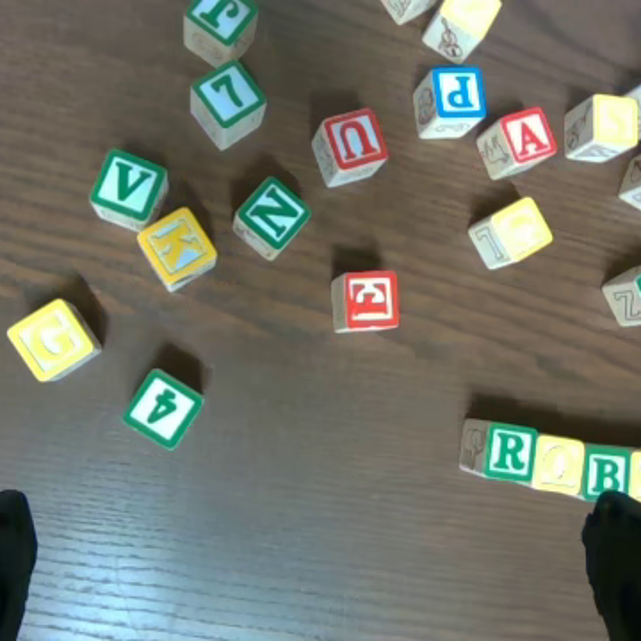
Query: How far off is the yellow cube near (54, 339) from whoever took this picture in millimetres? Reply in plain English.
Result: Around 277 mm.
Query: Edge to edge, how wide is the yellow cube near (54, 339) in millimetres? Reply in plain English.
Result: I'd say 33 mm.
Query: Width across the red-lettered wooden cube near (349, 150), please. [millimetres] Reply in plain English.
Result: Around 38 mm, I'd say.
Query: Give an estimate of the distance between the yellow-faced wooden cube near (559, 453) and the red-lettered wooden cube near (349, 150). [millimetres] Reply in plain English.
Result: About 205 mm apart.
